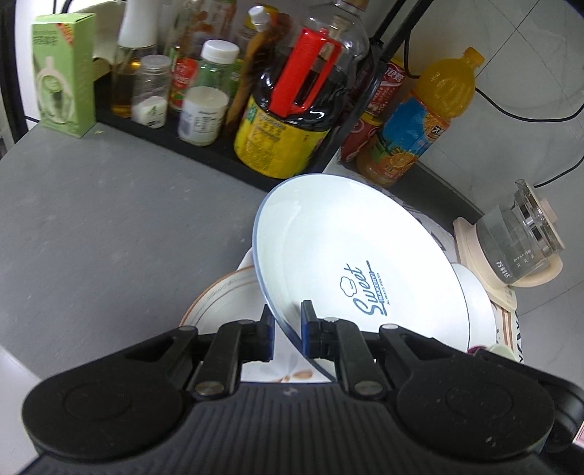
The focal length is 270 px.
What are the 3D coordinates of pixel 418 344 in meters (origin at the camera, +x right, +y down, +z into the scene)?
(0.047, 0.037, 0.086)

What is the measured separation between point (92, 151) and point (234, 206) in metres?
0.20

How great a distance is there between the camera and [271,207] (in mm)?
189

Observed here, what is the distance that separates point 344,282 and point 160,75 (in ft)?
0.97

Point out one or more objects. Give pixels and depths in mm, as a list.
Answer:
- white plate [350,263]: 217 mm

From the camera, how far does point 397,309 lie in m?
0.21

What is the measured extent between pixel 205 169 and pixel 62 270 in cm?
20.4

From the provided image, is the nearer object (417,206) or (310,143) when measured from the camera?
(310,143)

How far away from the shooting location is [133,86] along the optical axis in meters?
0.25

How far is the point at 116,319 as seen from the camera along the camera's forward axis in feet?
0.64

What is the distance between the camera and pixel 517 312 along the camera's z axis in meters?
0.47

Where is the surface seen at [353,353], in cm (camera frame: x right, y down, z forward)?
(2.0, 3.4, 7.8)

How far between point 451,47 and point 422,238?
0.33 meters

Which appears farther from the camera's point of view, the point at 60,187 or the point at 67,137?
the point at 67,137

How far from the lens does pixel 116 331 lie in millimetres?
190

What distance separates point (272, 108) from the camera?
246mm

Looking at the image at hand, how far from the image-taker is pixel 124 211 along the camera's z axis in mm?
246

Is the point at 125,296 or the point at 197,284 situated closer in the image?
the point at 125,296
